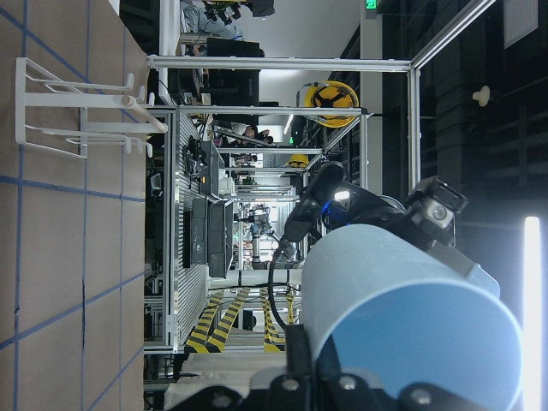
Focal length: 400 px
The point at column 387, row 360 lies at roughly 19.8 cm from the camera.
The segment joining the point at column 357, row 280 and the point at column 98, row 336 has a length of 96.3 cm.
distance from the point at column 8, row 140 to the point at column 60, row 129 is roughly 16.2 cm
The point at column 98, row 336 and the point at column 60, row 129 differ in depth, and the closer of them is the point at column 60, row 129.
